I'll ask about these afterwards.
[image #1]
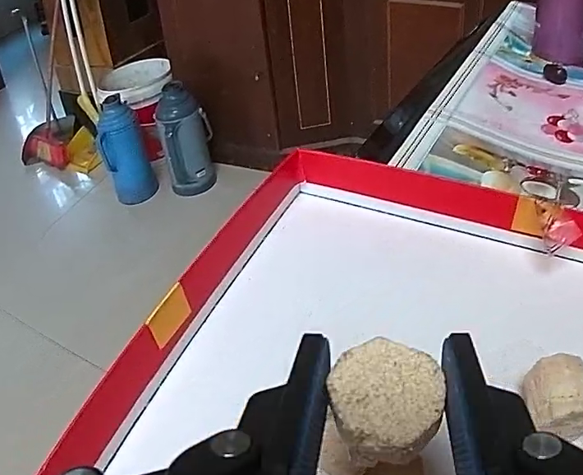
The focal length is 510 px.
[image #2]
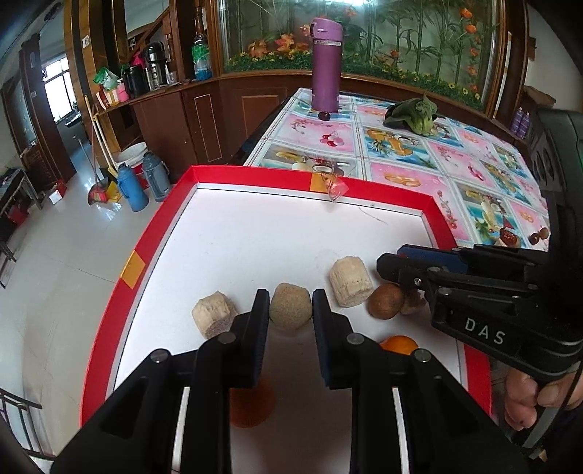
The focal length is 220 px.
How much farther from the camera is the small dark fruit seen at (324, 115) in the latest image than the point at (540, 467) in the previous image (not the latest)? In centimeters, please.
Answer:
32.4 centimeters
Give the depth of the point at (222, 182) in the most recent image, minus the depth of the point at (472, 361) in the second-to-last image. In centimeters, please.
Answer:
12.1 centimeters
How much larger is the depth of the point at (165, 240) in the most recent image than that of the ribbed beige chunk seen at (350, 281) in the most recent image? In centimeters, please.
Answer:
4.1 centimeters
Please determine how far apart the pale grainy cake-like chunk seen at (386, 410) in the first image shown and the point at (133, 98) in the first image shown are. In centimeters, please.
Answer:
169.4 centimeters
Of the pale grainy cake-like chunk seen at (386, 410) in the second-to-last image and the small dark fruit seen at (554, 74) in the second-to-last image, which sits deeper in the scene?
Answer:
the small dark fruit
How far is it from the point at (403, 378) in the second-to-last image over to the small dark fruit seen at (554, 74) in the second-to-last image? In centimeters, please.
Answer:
42.9 centimeters
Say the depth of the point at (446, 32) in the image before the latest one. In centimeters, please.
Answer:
127.8 centimeters
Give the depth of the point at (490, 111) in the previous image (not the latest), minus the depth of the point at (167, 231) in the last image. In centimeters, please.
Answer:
19.6 centimeters
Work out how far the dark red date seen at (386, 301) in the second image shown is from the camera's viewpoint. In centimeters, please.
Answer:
13.2 centimeters
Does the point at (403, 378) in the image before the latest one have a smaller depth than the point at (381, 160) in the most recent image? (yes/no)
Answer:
yes
